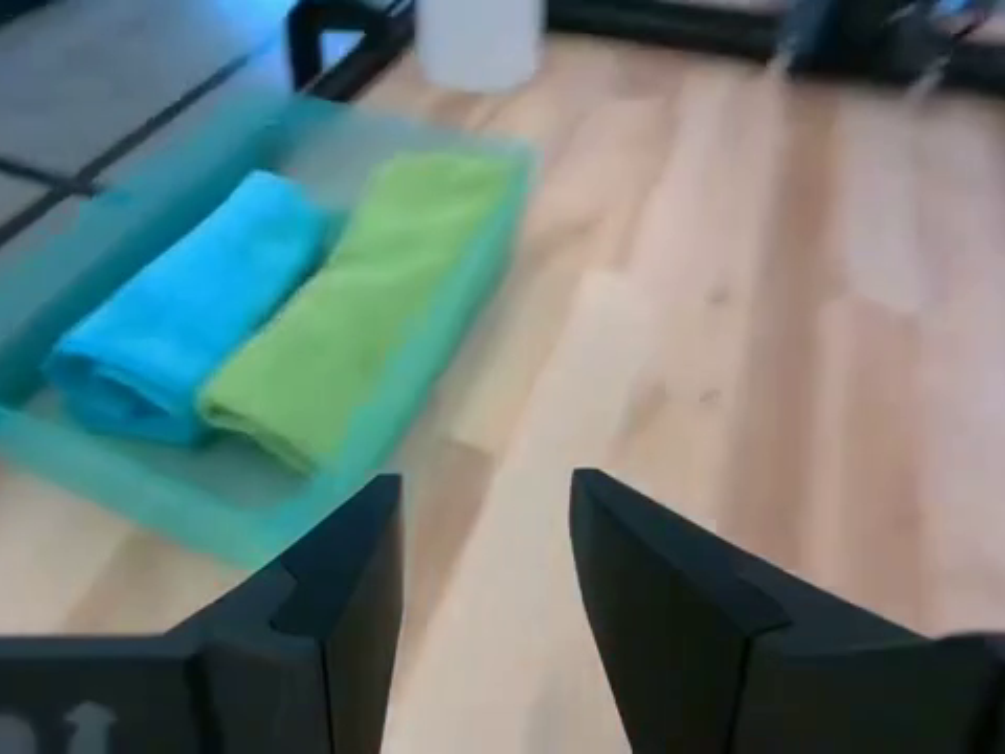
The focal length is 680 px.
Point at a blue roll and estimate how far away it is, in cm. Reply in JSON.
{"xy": [197, 311], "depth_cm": 31.3}
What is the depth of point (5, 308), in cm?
29.5
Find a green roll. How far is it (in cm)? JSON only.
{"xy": [363, 304], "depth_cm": 31.5}
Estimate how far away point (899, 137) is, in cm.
49.5
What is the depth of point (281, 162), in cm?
41.7
